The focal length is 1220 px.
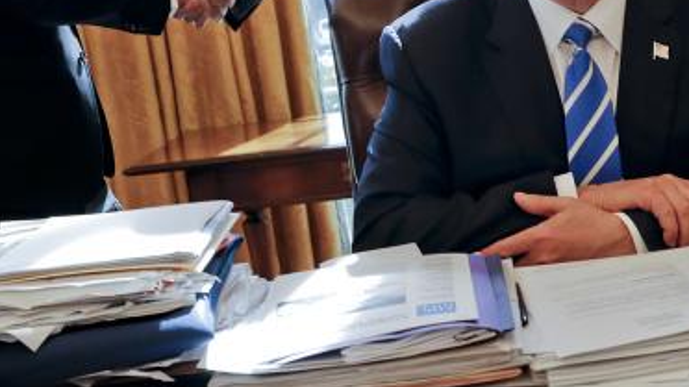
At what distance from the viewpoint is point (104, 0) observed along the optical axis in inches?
97.2

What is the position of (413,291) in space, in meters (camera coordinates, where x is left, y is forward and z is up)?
(-0.07, 1.28, -0.10)

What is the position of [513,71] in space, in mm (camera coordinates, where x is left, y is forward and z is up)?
(-254, 1812, 184)

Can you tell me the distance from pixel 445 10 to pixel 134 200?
2.04 m

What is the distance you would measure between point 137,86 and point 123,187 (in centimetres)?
32

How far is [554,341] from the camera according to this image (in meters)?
1.16

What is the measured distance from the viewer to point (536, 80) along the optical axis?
1797 mm

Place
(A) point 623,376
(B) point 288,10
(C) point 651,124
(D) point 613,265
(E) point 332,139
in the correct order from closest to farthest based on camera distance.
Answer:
(A) point 623,376
(D) point 613,265
(C) point 651,124
(E) point 332,139
(B) point 288,10

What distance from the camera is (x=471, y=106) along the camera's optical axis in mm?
1822

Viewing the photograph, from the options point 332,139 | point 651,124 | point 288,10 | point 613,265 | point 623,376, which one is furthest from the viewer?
point 288,10

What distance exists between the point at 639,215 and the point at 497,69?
368 millimetres

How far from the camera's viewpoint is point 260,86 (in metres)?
3.69

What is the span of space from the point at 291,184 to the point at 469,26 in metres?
1.18

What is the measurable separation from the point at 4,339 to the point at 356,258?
1.43ft

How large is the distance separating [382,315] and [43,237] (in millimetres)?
450

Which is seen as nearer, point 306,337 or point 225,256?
point 306,337

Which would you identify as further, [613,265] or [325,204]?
[325,204]

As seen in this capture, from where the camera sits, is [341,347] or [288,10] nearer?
[341,347]

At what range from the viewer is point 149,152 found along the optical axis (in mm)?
3583

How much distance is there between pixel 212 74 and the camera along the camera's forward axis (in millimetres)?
3661

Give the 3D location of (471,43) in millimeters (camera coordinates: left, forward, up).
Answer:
(-196, 1874, 232)

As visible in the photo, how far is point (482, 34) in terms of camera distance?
6.17 ft

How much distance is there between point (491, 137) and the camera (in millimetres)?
1793
